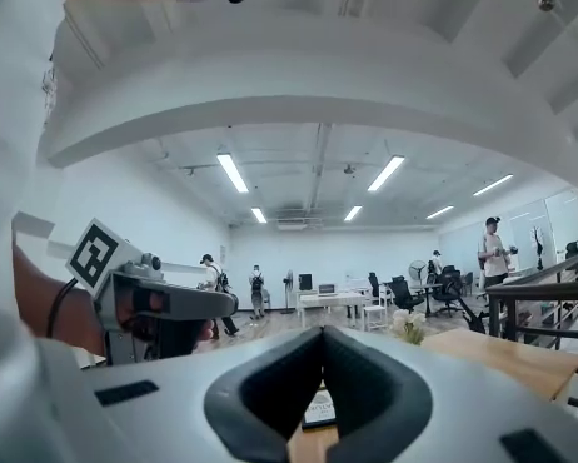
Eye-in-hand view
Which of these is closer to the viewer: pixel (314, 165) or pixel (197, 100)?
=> pixel (197, 100)
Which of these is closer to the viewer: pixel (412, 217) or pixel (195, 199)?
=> pixel (195, 199)
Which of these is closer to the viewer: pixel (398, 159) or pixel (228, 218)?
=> pixel (398, 159)
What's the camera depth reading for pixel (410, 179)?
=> approximately 4.20 m
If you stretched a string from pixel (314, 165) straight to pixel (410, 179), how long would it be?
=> approximately 2.70 m
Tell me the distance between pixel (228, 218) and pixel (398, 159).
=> approximately 4.80 m
